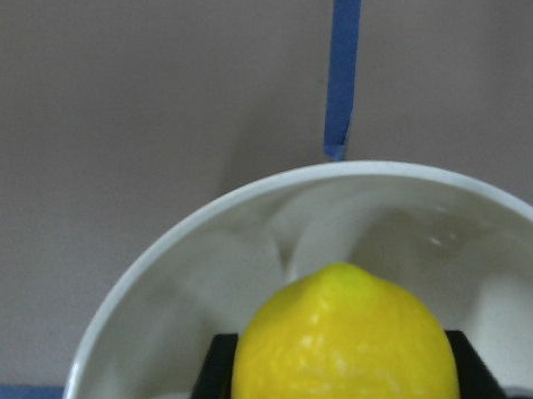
### How far apart sideways are the gripper tips and the off-white bowl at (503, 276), and in what direction? (in mm) Tell me briefly.
Should be 65 millimeters to the right.

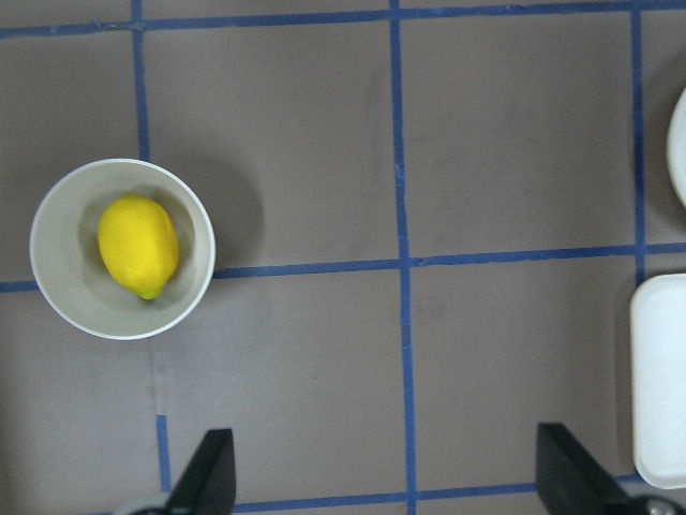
### How far apart sideways are the gripper tips and the yellow lemon, and in what direction? (in mm) Tell me briefly.
Should be 190 millimeters to the left.

